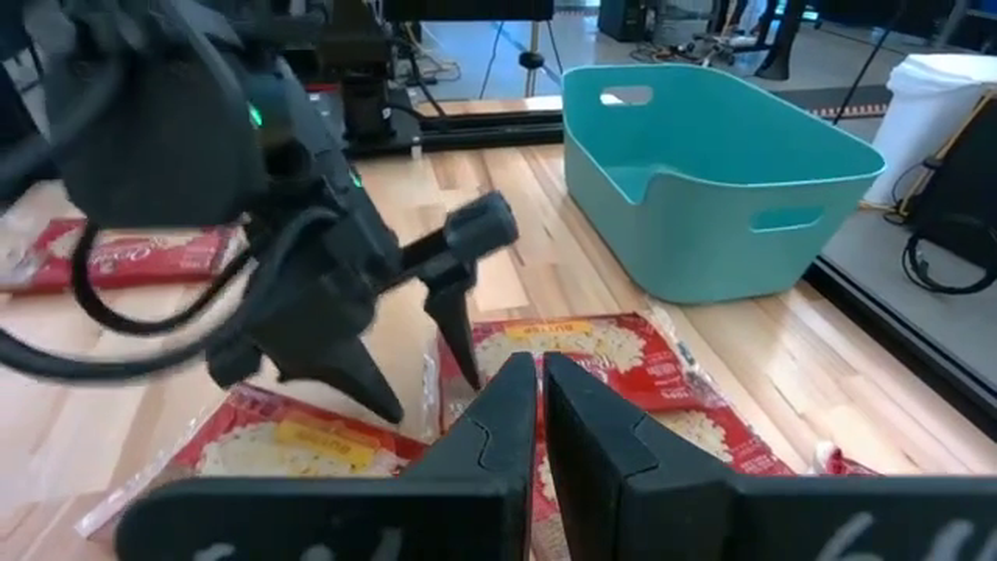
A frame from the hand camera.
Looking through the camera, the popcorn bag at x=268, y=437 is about 28.5 centimetres away.
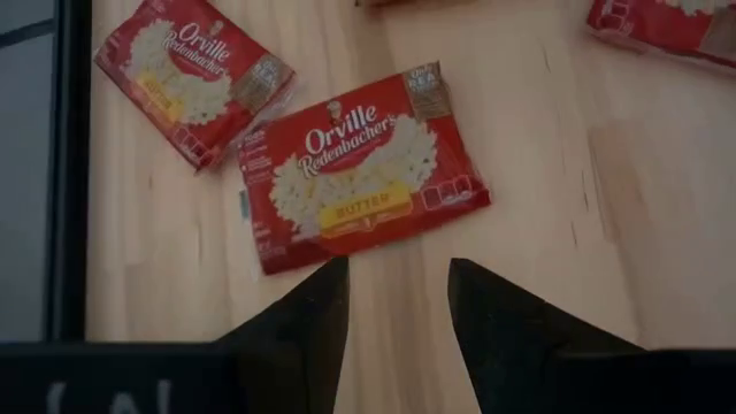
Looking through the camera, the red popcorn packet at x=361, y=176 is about 24.6 centimetres away.
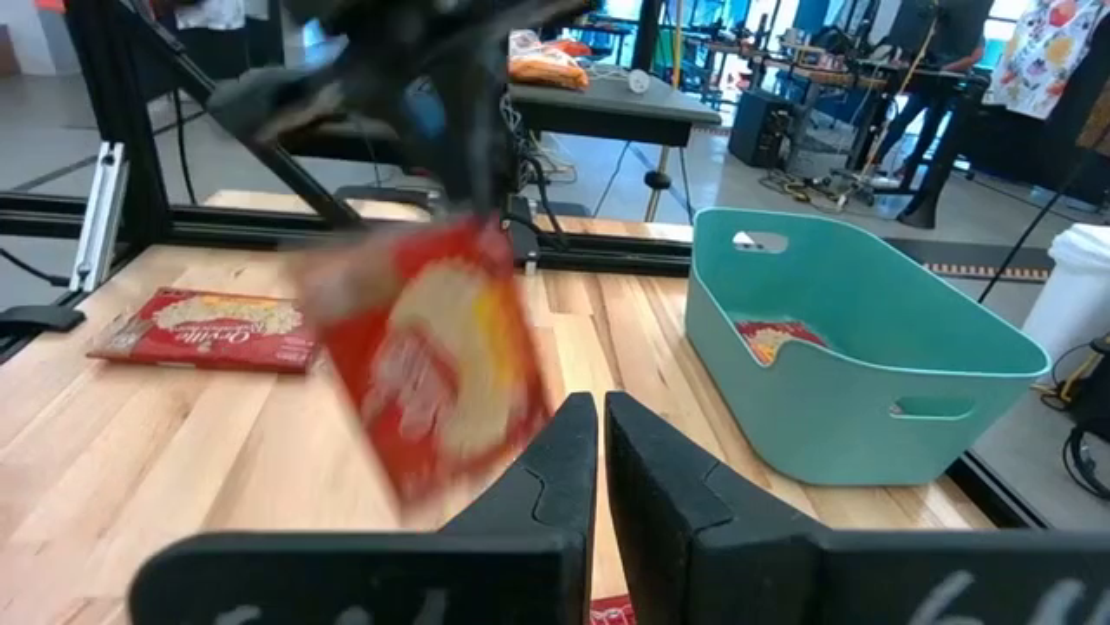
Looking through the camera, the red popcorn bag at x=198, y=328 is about 45.9 centimetres away.
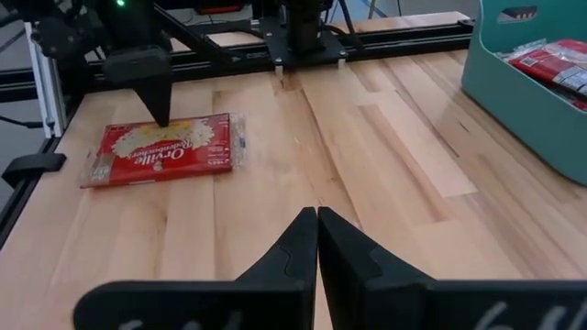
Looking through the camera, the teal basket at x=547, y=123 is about 31.4 centimetres away.
